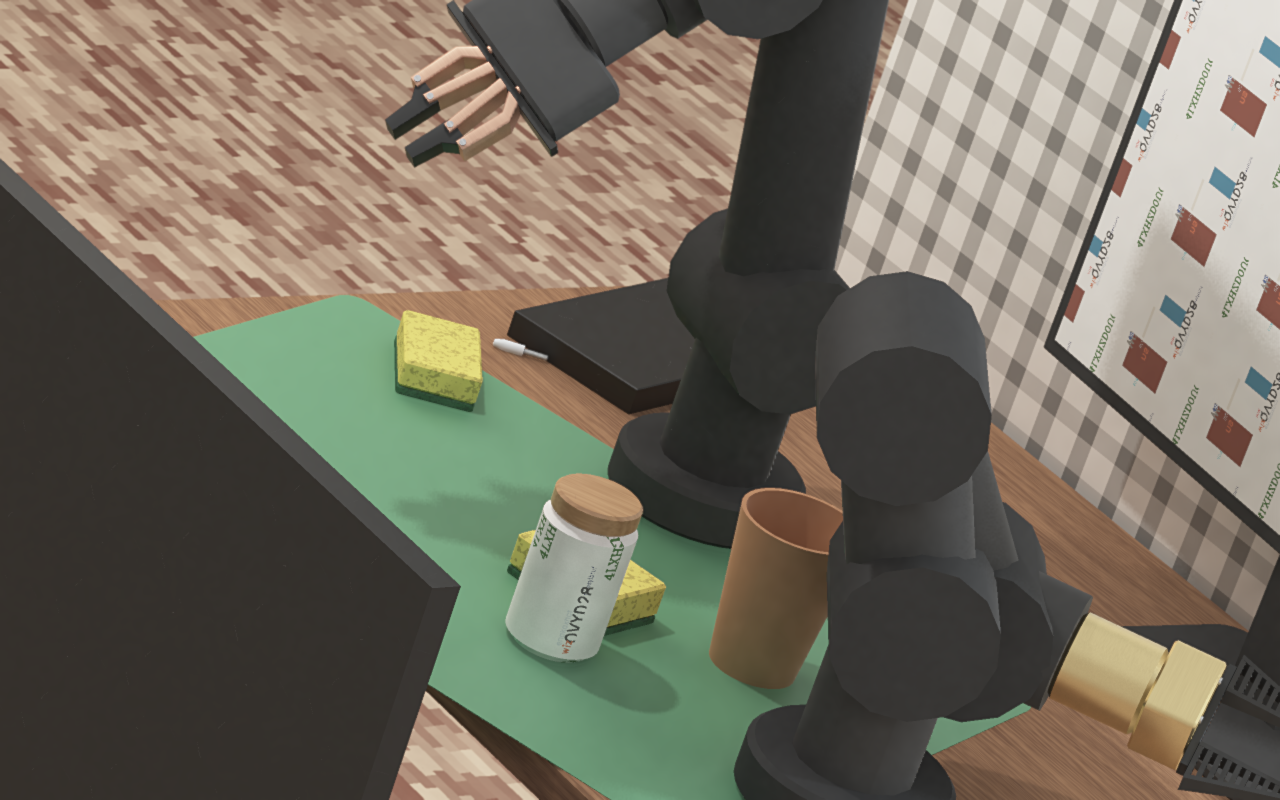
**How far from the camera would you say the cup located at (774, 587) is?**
3.75 m

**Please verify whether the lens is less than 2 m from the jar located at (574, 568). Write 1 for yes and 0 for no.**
0

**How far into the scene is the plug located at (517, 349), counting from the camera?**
4.14 m

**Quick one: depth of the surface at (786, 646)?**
3.77 m

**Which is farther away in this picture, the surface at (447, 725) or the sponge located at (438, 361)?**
the surface at (447, 725)

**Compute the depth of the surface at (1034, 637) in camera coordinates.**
3.64 m

